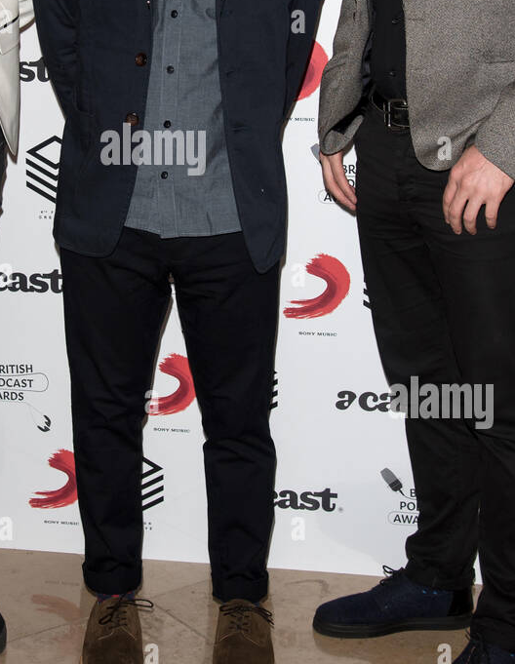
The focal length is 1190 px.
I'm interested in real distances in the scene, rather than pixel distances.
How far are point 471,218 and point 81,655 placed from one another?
1383 mm

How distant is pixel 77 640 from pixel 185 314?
90 centimetres

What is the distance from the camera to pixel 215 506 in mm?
2890

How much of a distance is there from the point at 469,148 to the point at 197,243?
62 cm

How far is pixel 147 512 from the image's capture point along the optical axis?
3.51 meters

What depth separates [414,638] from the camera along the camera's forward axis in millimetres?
3160

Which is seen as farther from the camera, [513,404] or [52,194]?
[52,194]

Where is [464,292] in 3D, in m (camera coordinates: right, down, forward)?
(0.45, -0.09, 2.64)

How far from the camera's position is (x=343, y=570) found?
349cm

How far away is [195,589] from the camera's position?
3.35 metres

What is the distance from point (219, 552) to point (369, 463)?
2.15ft

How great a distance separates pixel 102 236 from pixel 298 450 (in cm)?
108

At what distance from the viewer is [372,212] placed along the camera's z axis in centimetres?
282

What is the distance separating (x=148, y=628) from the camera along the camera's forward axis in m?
3.13

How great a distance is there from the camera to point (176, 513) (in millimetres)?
3487

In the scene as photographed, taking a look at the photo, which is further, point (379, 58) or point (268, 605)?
point (268, 605)

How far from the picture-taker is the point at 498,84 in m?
2.55

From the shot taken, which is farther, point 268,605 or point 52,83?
point 268,605

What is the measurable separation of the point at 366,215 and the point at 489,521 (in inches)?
29.1

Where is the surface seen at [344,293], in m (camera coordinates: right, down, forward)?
(0.24, -0.11, 3.31)

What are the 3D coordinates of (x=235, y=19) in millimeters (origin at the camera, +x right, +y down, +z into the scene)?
(-45, -678, 2545)
